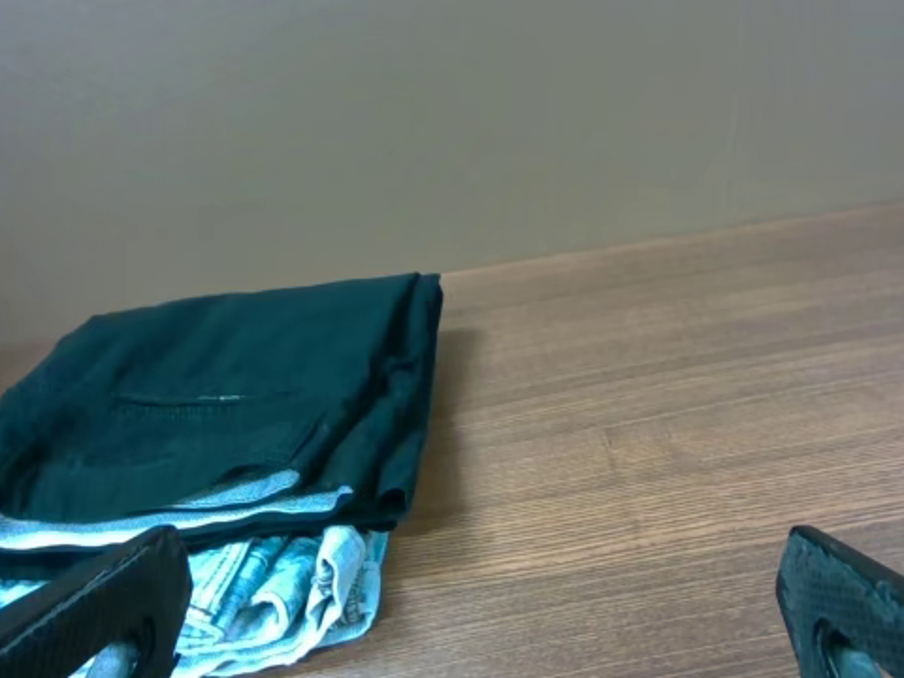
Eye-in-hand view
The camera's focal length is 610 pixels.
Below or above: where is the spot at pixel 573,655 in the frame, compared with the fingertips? Below.
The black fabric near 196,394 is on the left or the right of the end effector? Left.
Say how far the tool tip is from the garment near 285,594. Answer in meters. 0.212 m.
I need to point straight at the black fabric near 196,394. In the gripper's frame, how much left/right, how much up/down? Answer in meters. Left by 0.177 m, down by 0.120 m.
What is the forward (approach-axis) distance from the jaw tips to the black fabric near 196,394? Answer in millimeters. 245 mm.
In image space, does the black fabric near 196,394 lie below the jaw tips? No.
